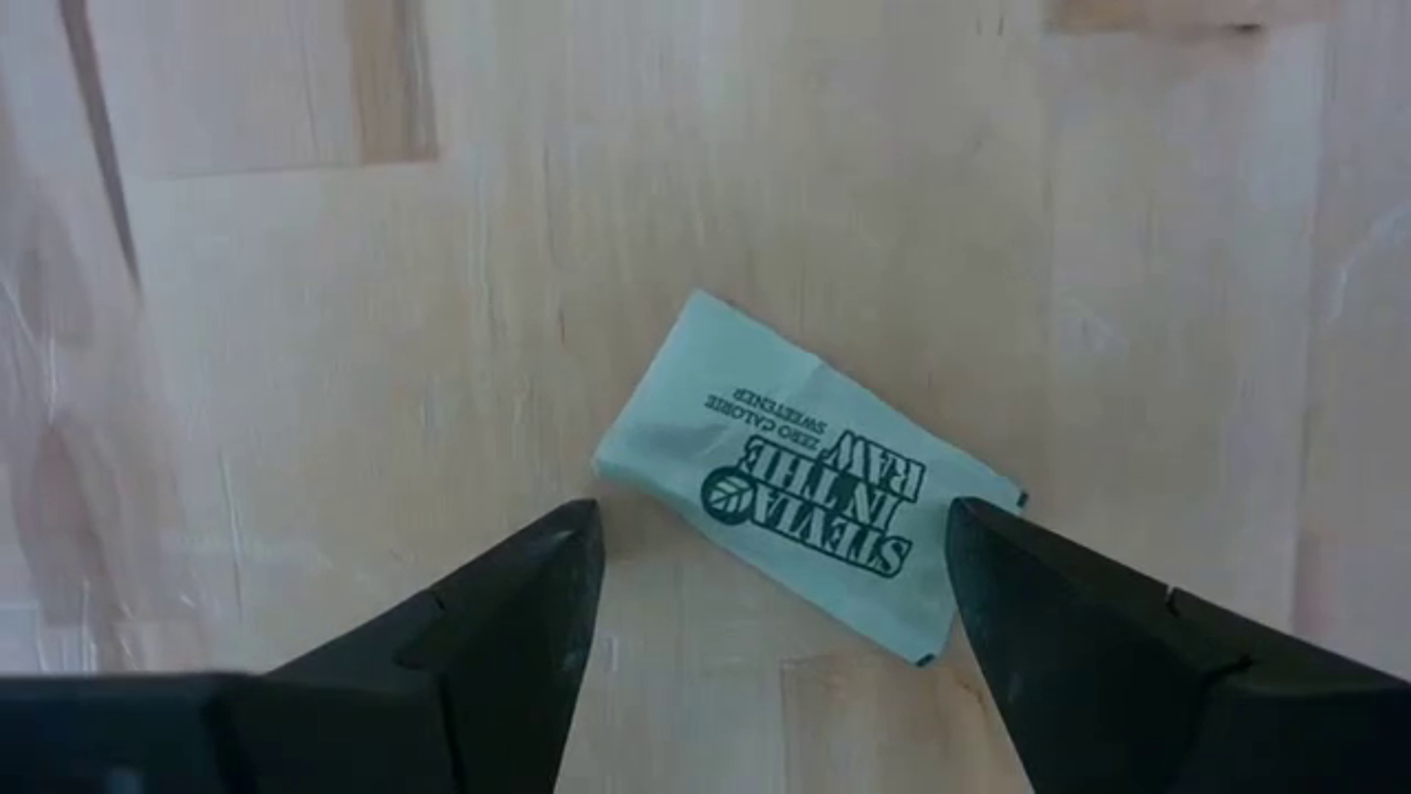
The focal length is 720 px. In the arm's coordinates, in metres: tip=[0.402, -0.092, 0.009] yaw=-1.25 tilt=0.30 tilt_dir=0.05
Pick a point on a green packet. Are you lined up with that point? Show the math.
Green packet: at (796, 470)
Going straight down, the gripper lands at: (777, 528)
Offset right in the image ≈ 0.001 m
Offset up in the image ≈ 0.010 m
Image right, in the arm's axes = (cos(yaw), sin(yaw)) = (cos(-1.25), sin(-1.25)) = (0.315, -0.949)
Image up, in the arm's axes = (-sin(yaw), cos(yaw)) = (0.949, 0.315)
Move = offset right * image right + offset up * image up = 0.001 * (0.315, -0.949) + 0.010 * (0.949, 0.315) = (0.010, 0.002) m
New position = tip + move = (0.402, -0.092) + (0.010, 0.002) = (0.412, -0.090) m
Distance to move = sqrt(0.010^2 + 0.002^2) = 0.010 m
Lined up (within 0.02 m)? 0.010 < 0.02, so yes
